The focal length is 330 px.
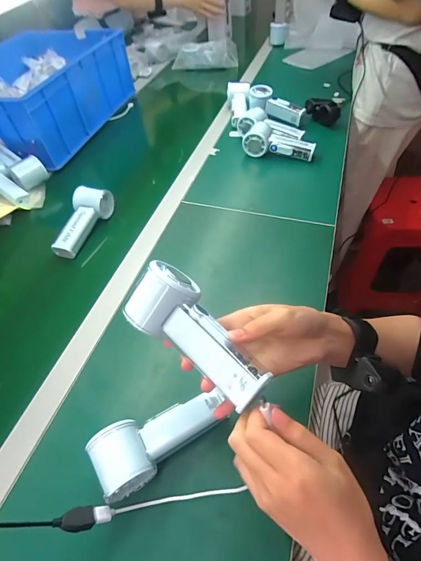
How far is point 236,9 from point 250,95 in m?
0.94

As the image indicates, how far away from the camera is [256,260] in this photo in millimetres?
557

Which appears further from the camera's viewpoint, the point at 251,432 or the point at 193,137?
the point at 193,137

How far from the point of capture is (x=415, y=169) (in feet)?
4.05

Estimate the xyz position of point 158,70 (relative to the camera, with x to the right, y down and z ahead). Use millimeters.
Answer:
(-189, -769, 1193)

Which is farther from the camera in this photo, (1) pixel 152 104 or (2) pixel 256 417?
(1) pixel 152 104

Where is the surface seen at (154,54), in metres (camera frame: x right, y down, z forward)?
(-0.212, -0.854, 1.228)

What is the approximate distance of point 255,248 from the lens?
22.52 inches

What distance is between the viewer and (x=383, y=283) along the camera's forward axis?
158.4 cm

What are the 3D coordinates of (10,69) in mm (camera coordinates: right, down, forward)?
(-631, -666, 1027)

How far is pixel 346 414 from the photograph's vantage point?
50.9 centimetres

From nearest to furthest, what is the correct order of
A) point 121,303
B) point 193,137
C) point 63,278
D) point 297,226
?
1. point 121,303
2. point 297,226
3. point 63,278
4. point 193,137

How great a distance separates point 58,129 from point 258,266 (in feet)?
1.91

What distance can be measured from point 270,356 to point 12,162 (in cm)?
72.7

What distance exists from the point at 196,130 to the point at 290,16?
0.62 metres

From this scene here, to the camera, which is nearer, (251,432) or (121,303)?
(251,432)

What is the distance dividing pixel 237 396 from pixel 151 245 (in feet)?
1.33

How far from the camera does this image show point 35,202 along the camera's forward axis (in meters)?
0.69

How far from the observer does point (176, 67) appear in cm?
113.8

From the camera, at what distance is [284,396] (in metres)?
0.38

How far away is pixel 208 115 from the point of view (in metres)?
1.40

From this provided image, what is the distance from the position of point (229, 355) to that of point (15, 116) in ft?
2.36

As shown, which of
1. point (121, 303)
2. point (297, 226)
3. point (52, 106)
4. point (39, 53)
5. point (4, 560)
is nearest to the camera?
point (4, 560)
